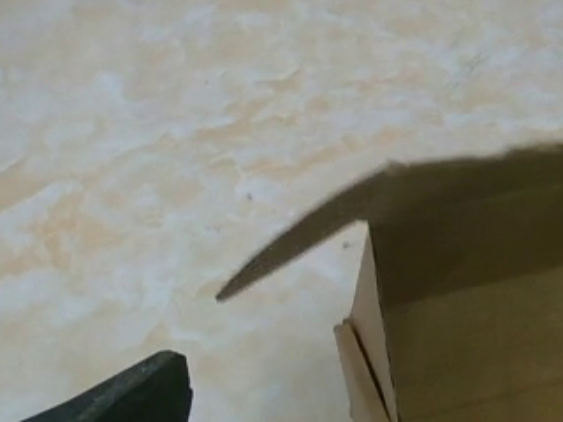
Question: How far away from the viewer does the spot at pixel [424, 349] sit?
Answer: 25.2 centimetres.

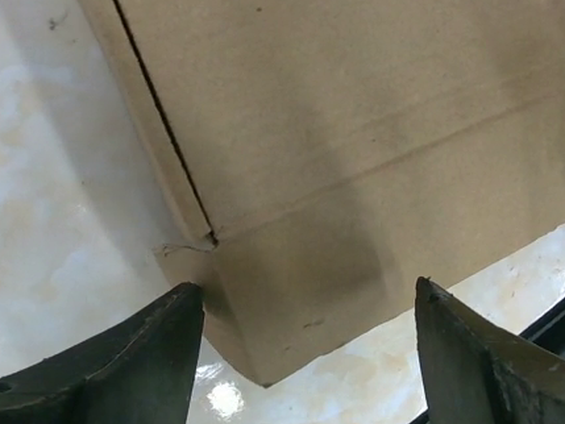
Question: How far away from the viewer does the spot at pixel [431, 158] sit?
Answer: 15.2 centimetres.

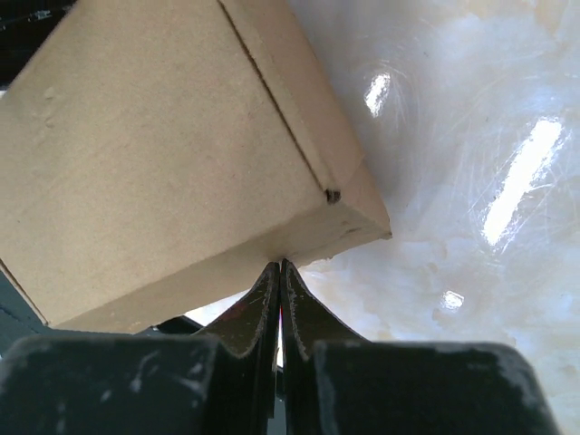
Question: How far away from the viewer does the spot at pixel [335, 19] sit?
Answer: 14.0 centimetres.

